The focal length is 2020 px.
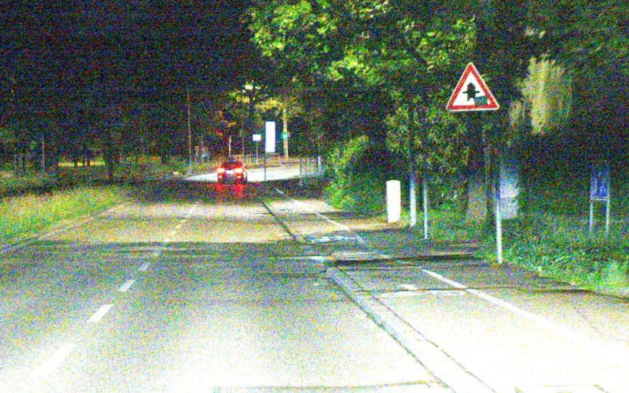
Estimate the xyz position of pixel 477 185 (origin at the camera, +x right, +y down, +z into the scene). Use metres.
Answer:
(4.44, -0.28, 55.25)

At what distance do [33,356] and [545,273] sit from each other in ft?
43.2

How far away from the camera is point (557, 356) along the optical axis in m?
16.2

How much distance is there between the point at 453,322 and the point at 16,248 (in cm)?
2195

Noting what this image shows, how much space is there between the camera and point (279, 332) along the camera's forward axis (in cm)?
2049

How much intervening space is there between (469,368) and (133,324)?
690cm

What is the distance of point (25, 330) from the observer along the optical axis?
20.8 meters

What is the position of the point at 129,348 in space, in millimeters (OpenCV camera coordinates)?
(-1697, 1385, 18490)

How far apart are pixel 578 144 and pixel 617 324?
2592 cm

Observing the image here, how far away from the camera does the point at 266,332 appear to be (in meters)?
20.5

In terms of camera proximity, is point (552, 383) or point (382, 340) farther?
point (382, 340)

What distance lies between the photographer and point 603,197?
43807mm

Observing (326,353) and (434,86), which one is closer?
(326,353)

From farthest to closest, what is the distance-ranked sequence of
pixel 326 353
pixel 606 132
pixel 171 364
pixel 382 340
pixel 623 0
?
pixel 606 132 → pixel 623 0 → pixel 382 340 → pixel 326 353 → pixel 171 364

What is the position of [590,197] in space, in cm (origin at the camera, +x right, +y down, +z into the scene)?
(606, 2, 4457)

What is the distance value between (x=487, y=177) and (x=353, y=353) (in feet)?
94.0

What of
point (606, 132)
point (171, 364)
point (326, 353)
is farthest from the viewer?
point (606, 132)

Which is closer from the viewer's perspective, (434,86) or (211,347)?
(211,347)

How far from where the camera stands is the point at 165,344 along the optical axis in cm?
1896

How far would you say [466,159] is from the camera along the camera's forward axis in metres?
54.5

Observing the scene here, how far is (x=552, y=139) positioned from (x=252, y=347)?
3059 cm

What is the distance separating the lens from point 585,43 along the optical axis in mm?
24447

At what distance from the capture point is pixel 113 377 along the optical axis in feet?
51.6
